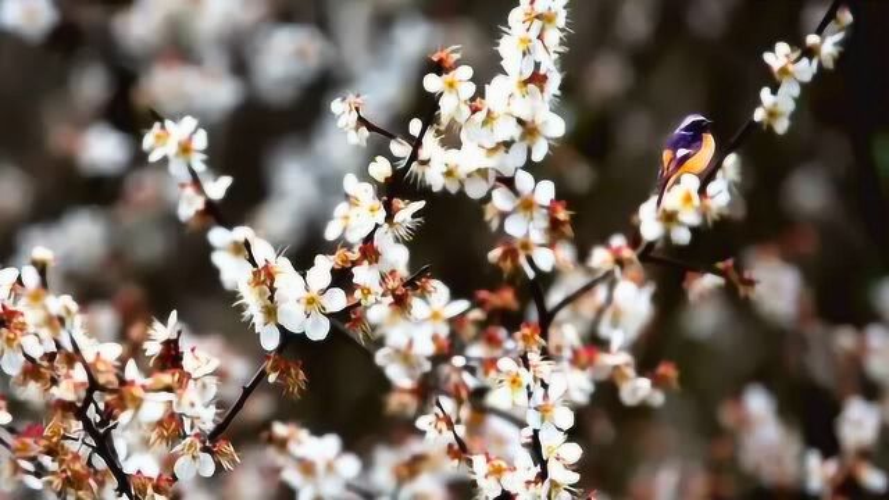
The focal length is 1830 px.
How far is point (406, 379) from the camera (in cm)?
160.7
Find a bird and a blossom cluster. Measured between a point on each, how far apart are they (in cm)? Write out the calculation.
Bird: pixel (686, 152), depth ≈ 138.1 cm
Blossom cluster: pixel (799, 71), depth ≈ 145.9 cm
Offset in the image plane ≈ 12.1 cm
Depth offset = 145.9 - 138.1 = 7.8 cm
Distance = √(offset in the image plane² + depth offset²) = √(12.1² + 7.8²) = 14.4 cm
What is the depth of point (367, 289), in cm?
135.1
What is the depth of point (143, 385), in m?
1.35
